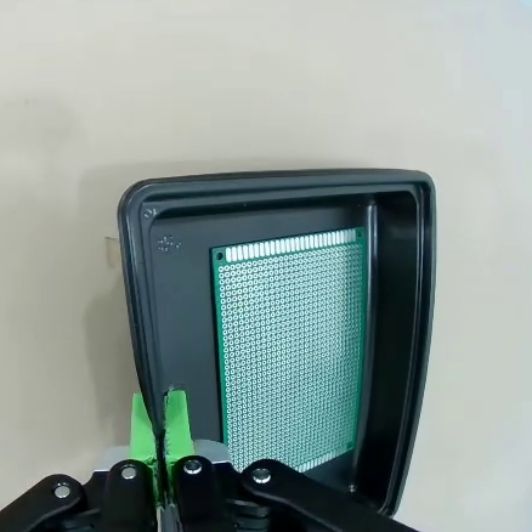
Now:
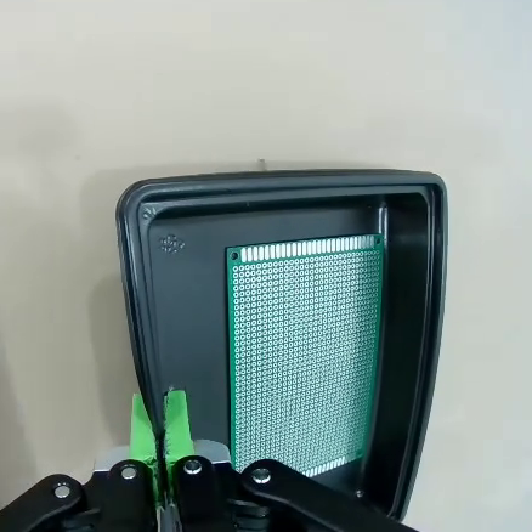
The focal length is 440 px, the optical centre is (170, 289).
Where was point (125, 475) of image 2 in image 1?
on the gripper
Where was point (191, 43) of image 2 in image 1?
out of view
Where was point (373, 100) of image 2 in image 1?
[109, 114]
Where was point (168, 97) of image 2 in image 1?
out of view
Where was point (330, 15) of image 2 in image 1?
[62, 24]
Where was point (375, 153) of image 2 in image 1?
[109, 177]
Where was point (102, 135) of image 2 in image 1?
out of view
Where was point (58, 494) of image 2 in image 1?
on the gripper
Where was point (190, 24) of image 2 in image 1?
out of view
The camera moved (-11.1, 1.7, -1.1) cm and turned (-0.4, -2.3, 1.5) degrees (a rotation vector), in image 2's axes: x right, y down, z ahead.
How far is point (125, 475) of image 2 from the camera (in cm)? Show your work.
Match in image 1: it moves with the camera, so can't triangulate
Depth ≈ 10.4 cm
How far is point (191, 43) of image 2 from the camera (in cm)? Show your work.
Match in image 1: out of view, so can't triangulate
Depth ≈ 15.1 cm
